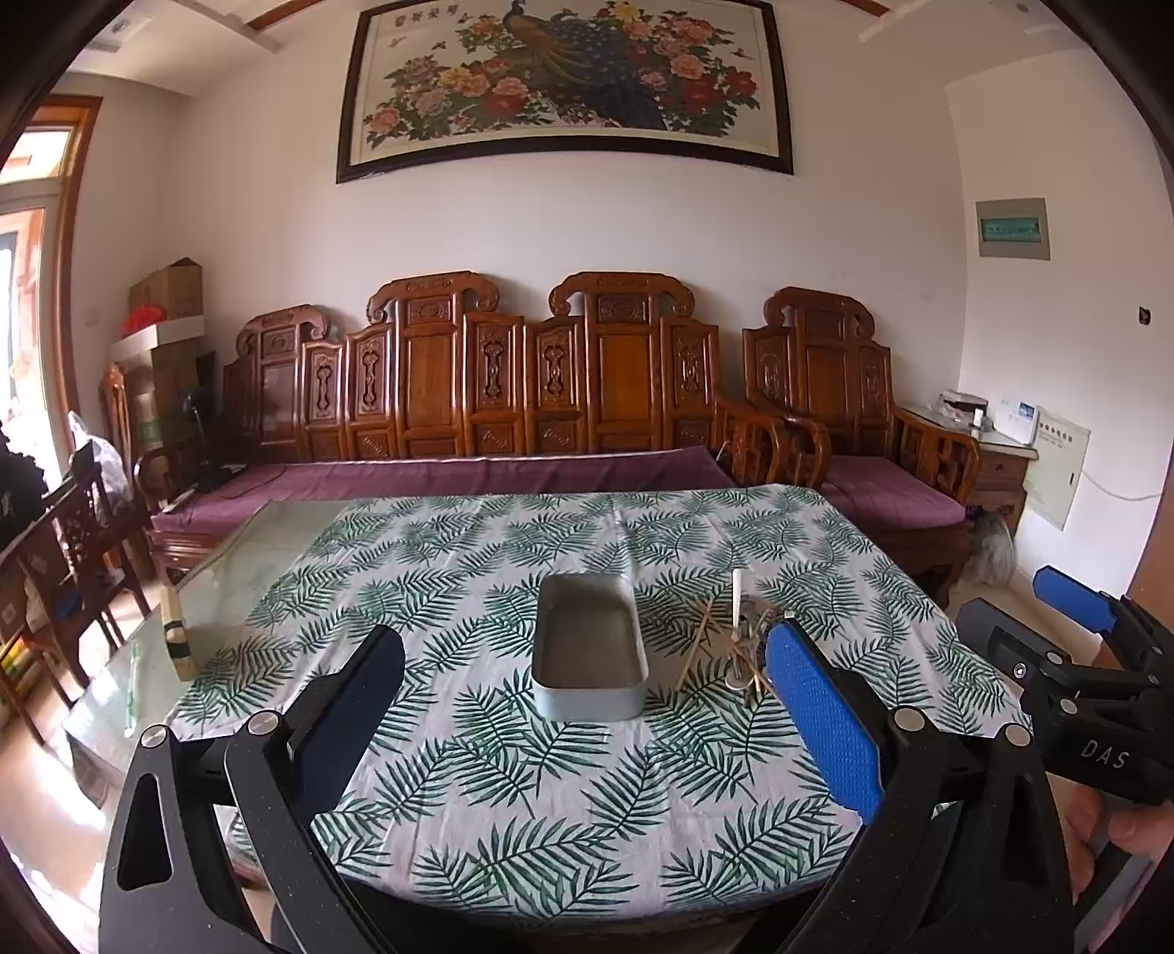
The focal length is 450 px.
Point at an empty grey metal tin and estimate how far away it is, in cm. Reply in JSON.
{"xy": [591, 650], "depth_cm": 53.9}
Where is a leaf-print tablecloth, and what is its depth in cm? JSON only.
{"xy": [514, 778], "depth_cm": 36.8}
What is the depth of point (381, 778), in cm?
34.9
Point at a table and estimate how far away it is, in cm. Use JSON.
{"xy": [221, 588], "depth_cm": 60.8}
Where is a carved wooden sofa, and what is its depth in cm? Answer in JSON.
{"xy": [514, 397], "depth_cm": 155.9}
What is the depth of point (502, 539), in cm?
80.1
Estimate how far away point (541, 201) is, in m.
1.385
